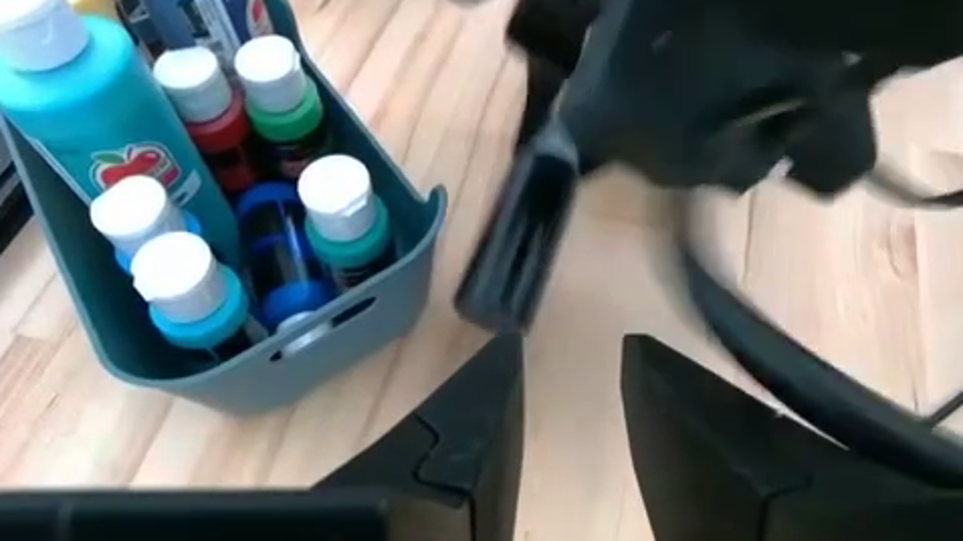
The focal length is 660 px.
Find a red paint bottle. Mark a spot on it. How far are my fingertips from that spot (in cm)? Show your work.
Where the fingertips would meet: at (576, 368), depth ≈ 11.0 cm
Red paint bottle: at (208, 99), depth ≈ 28.6 cm
Forward = object depth − fingertip depth = 28.6 − 11.0 = 17.6 cm
Right of the fingertips ≈ -14.5 cm
Down from the fingertips ≈ -8.7 cm
Distance = √(forward² + right² + down²) = √(17.6² + (-14.5)² + (-8.7)²) = 24.4 cm
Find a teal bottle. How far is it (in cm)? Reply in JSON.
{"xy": [69, 83], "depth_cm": 22.4}
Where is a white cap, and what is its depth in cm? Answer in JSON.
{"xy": [15, 5], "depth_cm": 20.6}
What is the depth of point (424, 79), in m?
0.42
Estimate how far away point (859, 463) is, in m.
0.06
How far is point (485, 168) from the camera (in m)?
0.38
